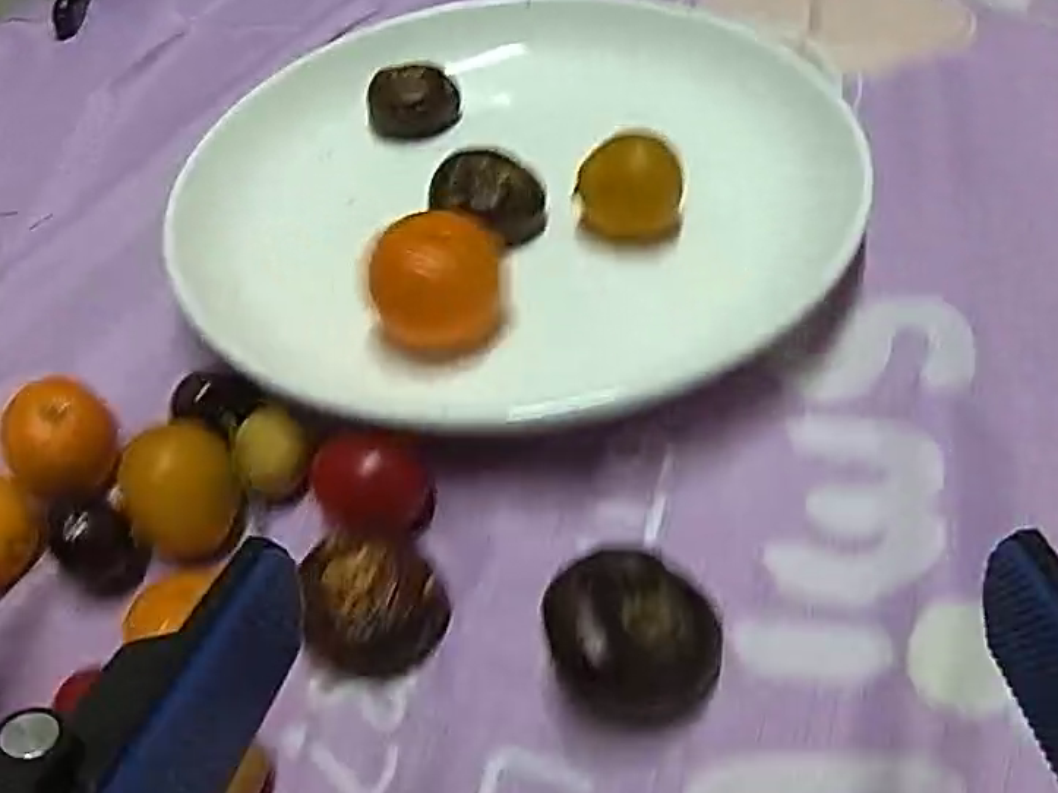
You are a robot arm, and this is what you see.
whats closer to the camera the small orange fruit at (438,302) or the dark brown fruit at (632,632)
=> the dark brown fruit
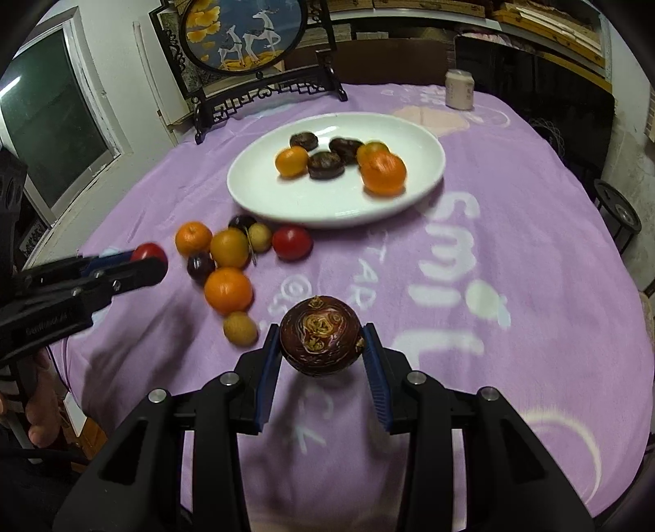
whats closer to the camera the white plate at (337,202) or the dark brown fruit at (321,340)
=> the dark brown fruit
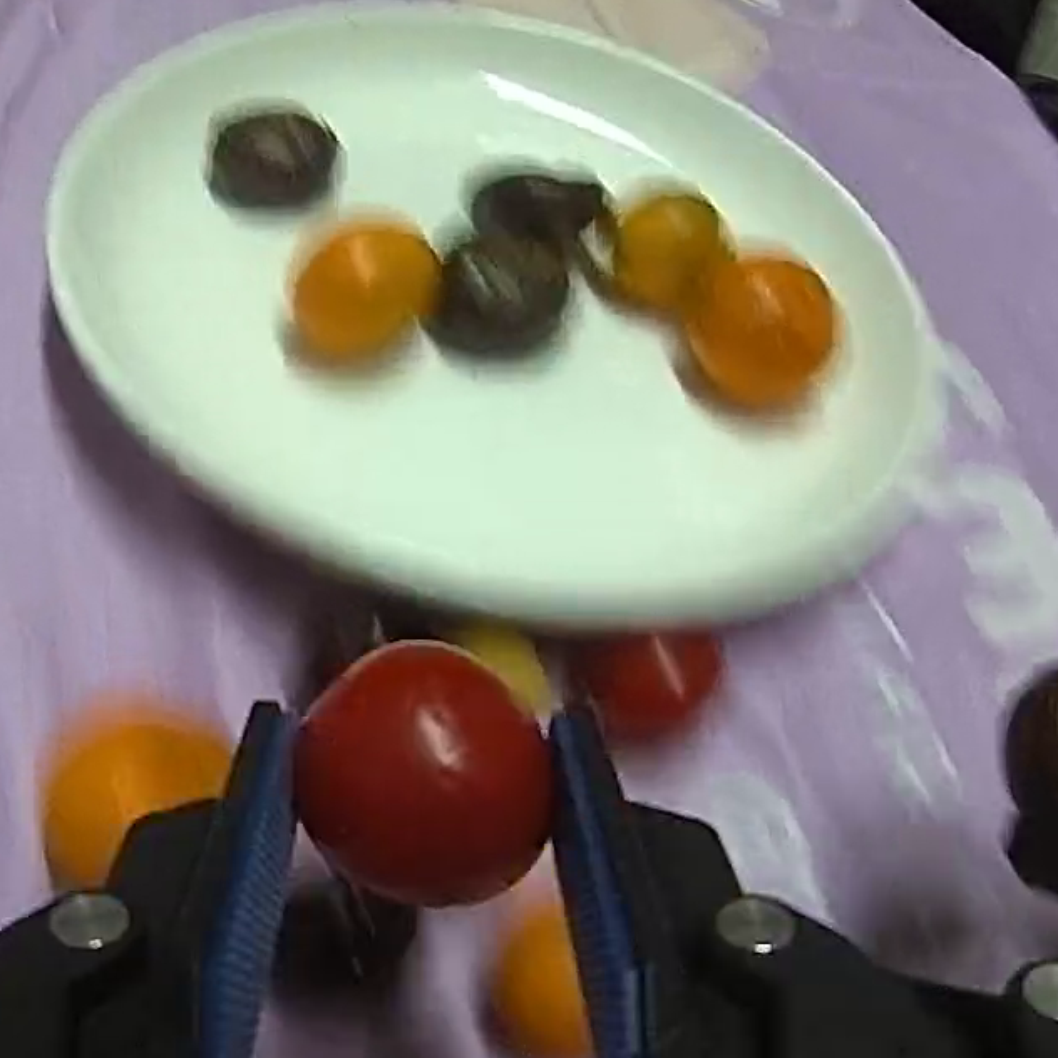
whats closer to the camera the small orange fruit at (124,760) or the white plate at (561,487)
=> the small orange fruit
